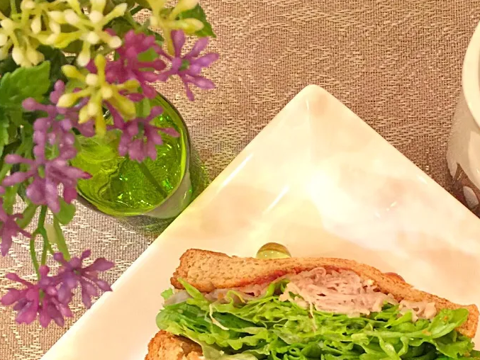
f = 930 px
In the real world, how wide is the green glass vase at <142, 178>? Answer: 5.4 cm
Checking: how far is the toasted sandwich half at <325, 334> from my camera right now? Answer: 36.6 cm
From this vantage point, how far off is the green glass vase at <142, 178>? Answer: 38.8 cm
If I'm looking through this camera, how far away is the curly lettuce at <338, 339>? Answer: 36.5 cm
